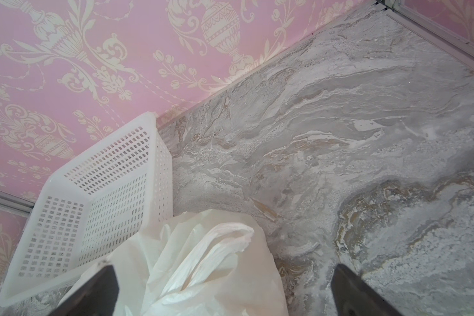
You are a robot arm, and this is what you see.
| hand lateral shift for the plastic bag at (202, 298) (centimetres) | left 1.6 |
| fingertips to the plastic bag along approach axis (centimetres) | 5.4 |
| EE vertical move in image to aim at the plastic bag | down |
